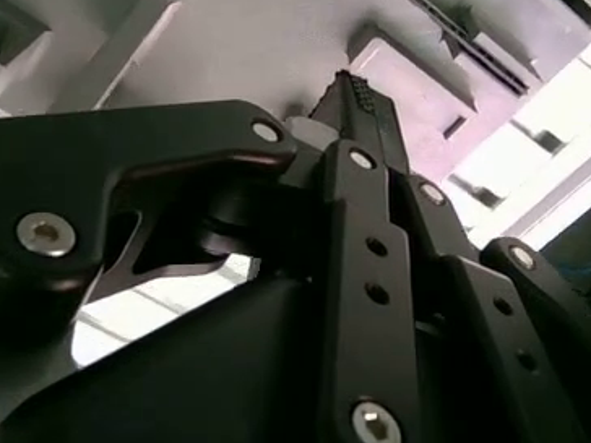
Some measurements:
| camera depth of the spot at pixel 366,429 | 7 centimeters |
| camera depth of the spot at pixel 142,122 | 10 centimeters |
| the spot at pixel 570,114 vs the spot at pixel 13,299 farther | the spot at pixel 570,114 |
| the spot at pixel 463,44 z distance from camera | 23 centimeters |
